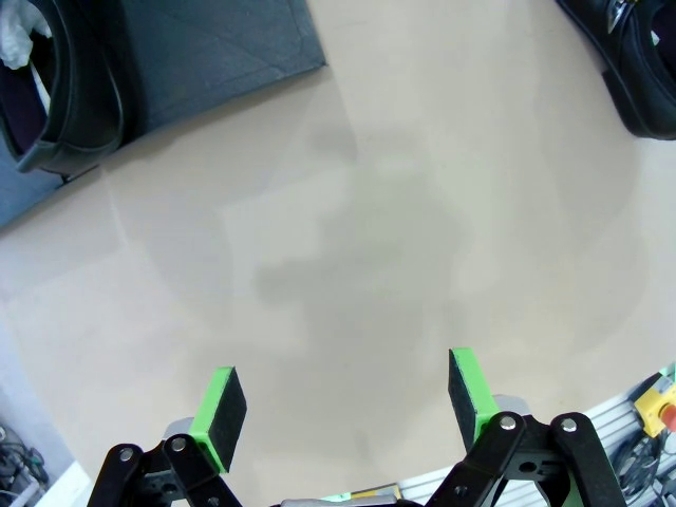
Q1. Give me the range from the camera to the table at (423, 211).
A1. Approx. 11.9 inches.

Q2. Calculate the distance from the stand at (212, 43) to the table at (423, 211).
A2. Approx. 7.9 inches.

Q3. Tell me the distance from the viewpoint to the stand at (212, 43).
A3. Approx. 8.4 inches.

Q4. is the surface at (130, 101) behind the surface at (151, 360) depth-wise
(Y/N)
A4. N.

